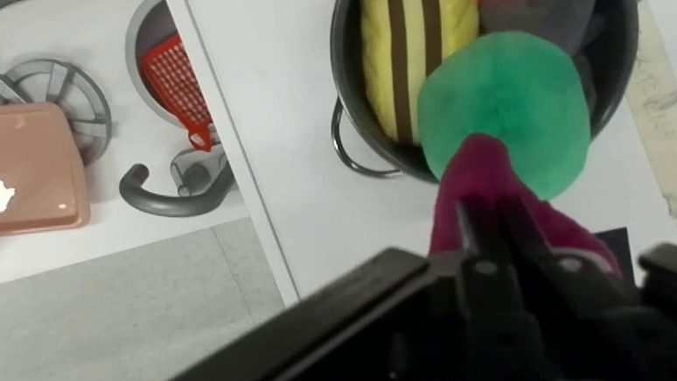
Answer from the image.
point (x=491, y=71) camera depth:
21.9 centimetres
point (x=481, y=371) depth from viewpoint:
9.0 centimetres
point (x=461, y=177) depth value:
18.1 centimetres
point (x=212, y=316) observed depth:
134.7 centimetres
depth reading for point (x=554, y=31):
24.9 centimetres
